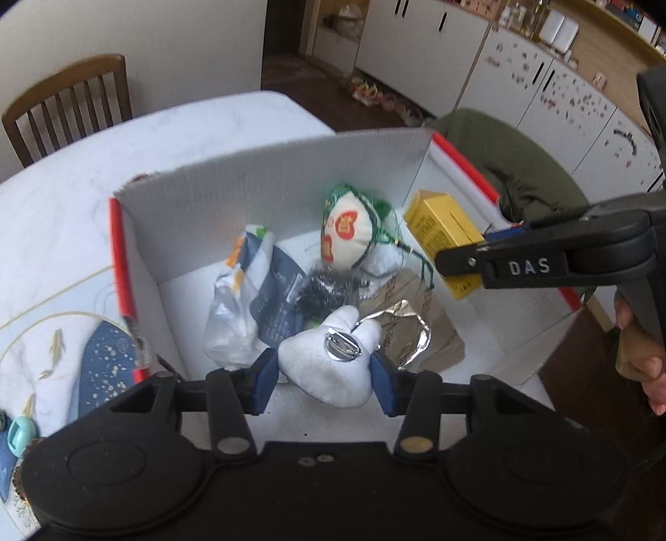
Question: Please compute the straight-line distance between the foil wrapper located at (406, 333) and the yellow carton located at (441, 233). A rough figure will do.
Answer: Roughly 3 inches.

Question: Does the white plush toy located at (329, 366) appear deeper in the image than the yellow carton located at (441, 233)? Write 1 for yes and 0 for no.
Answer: 0

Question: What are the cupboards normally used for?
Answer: Storing household things.

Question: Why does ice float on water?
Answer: Ice floats because it is less dense than liquid water.

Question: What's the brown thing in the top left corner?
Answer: It's a wooden chair with a slatted back.

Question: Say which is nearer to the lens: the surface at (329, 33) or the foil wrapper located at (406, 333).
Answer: The foil wrapper located at (406, 333).

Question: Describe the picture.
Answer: A black gripper reaches over an open box holding a white plush item, a yellow carton and several packets, with cupboards in the background.

